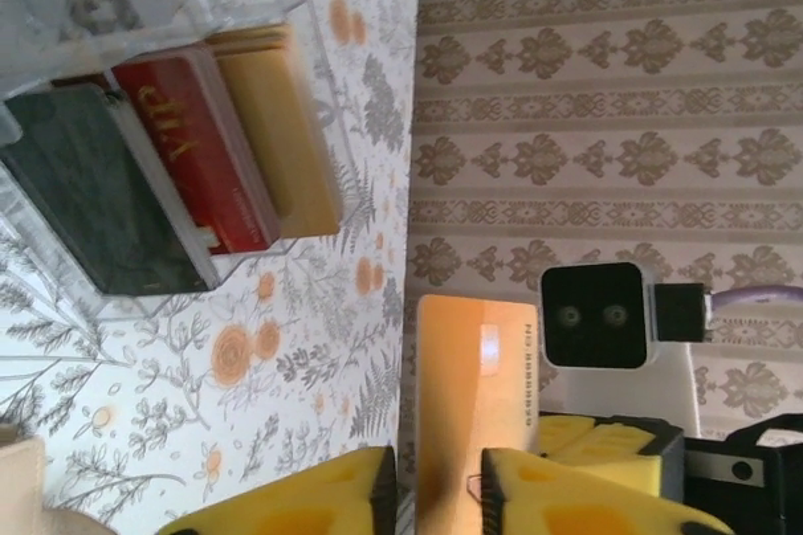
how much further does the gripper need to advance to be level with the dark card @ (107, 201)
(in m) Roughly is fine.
Still 0.12 meters.
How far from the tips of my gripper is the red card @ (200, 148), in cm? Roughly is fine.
About 16 centimeters from the red card @ (200, 148).
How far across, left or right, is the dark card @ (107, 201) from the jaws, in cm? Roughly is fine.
Estimate: 13 centimeters to the left.
